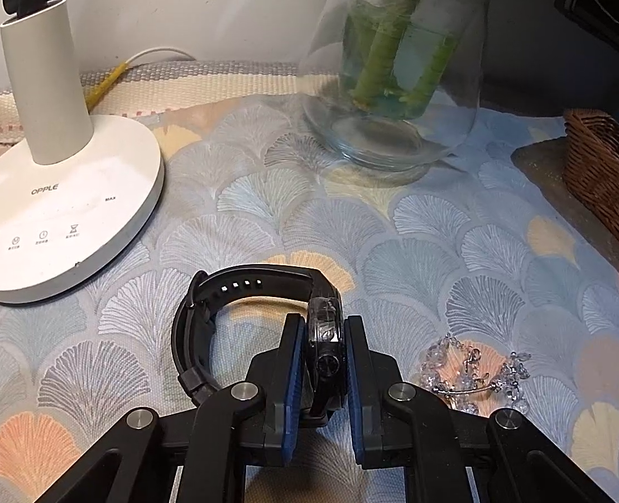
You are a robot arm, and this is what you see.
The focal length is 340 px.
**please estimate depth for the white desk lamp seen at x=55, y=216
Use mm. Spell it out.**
One hundred fifty-one millimetres.

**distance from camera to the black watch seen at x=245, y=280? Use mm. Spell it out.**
One hundred forty-three millimetres.

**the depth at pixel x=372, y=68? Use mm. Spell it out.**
One hundred eighty-seven millimetres.

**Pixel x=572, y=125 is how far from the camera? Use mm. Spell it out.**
Two hundred twelve millimetres.

